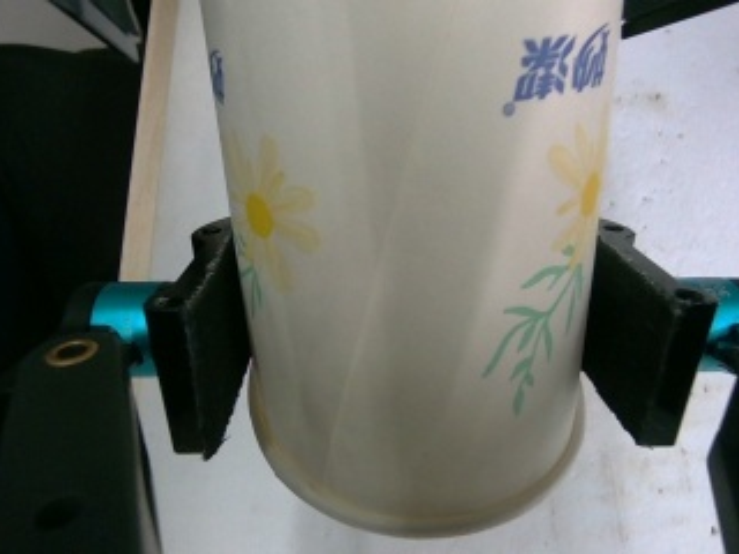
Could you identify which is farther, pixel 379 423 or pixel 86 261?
pixel 86 261

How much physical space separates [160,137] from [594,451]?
202 mm

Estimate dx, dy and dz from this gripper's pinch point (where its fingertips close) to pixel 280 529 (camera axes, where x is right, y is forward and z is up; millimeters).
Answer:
(-37, 51, -76)

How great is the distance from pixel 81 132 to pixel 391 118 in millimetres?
315

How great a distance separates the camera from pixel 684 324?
7.4 cm

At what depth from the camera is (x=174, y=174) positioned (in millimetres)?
196

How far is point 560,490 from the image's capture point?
173 mm

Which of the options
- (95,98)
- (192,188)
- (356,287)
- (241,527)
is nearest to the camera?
(356,287)

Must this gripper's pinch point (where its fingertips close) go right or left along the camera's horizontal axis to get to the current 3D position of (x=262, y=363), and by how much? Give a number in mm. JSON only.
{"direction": "left", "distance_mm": 27}

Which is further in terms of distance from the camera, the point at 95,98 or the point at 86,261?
the point at 95,98

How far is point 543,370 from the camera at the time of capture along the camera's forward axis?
0.081 m

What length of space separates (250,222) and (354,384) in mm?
29

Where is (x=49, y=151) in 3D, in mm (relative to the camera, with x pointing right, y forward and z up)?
(-194, 301, 76)

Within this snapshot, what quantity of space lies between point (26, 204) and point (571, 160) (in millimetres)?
319

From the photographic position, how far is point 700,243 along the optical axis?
0.663ft

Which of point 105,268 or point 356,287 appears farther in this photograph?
point 105,268

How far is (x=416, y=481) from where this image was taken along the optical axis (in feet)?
0.269

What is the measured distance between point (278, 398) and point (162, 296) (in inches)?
1.02

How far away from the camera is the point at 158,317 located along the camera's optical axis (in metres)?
0.074

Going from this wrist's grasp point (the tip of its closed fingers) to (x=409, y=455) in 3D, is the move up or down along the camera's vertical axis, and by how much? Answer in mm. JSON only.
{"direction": "down", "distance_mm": 22}

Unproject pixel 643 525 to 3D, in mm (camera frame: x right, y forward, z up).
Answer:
(94, 171, -85)

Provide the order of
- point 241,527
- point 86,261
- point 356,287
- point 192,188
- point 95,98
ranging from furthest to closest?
point 95,98 → point 86,261 → point 192,188 → point 241,527 → point 356,287

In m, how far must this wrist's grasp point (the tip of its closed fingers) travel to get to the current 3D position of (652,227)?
0.142

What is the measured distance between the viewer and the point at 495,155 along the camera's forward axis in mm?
64

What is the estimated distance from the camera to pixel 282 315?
0.257 ft

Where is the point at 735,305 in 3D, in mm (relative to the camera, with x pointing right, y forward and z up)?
(59, 80, -5)

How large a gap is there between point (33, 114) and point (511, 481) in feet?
1.135
